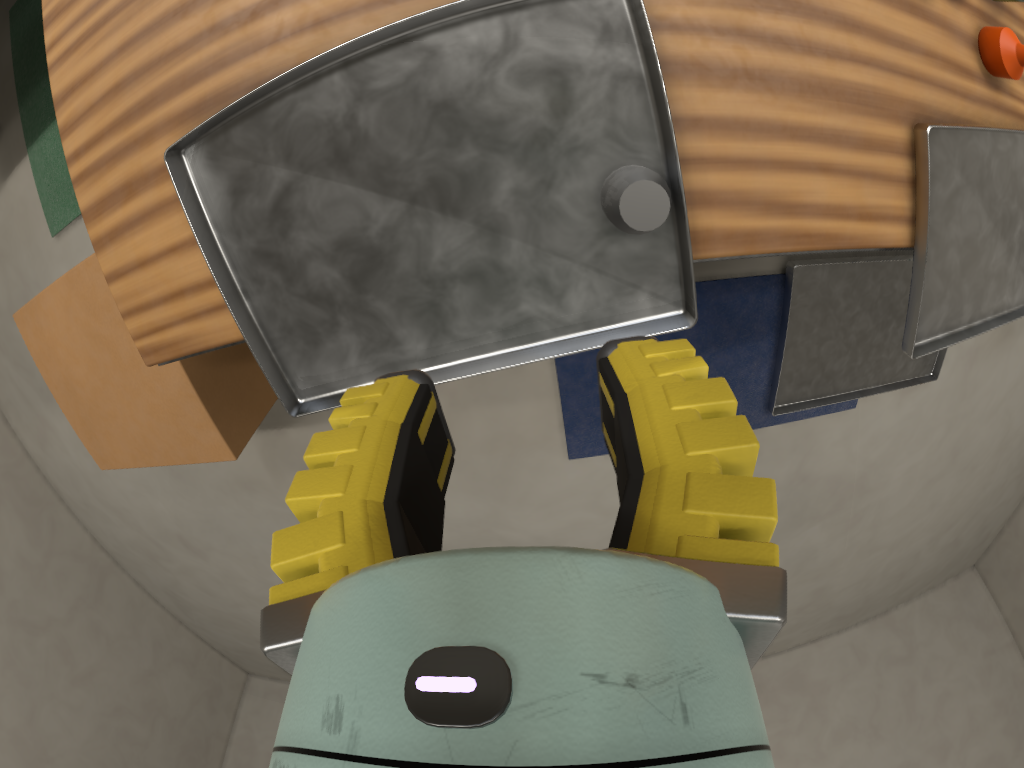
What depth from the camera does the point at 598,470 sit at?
5.574 ft

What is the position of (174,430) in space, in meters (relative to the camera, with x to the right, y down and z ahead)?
(-0.783, 0.108, 0.816)

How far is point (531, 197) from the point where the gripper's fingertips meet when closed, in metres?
0.359

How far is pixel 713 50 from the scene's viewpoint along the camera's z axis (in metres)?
0.323

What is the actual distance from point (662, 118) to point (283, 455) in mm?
1823

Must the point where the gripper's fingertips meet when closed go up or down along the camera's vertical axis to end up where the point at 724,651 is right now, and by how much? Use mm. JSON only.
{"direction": "down", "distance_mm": 19}

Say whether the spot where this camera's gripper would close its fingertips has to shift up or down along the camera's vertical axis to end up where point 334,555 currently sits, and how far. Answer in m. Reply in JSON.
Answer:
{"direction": "down", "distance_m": 0.019}

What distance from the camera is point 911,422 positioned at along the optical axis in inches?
62.40

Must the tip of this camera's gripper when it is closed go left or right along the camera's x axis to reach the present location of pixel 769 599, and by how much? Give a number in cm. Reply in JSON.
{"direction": "right", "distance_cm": 3.1}

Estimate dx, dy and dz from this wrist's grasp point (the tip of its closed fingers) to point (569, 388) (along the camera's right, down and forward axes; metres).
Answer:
(0.190, 0.004, 1.353)

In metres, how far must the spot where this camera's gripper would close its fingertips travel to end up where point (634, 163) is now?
0.380

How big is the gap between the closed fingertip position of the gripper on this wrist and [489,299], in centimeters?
37.7

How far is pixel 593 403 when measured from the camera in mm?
1504

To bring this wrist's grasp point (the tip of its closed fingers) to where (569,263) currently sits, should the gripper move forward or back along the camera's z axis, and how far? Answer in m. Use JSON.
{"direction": "forward", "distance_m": 0.338}

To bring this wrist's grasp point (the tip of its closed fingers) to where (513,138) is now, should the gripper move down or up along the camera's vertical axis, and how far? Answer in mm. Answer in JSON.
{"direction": "up", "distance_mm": 248}

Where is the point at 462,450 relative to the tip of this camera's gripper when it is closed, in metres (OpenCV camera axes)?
(-0.189, 0.239, 1.527)

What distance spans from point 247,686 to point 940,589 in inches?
308.79

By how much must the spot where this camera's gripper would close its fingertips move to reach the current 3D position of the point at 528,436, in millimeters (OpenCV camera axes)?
(58, 181, 1486)

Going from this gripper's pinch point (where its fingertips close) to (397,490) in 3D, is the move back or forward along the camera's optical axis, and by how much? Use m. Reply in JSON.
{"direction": "back", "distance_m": 0.034}

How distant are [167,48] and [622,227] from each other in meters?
0.571
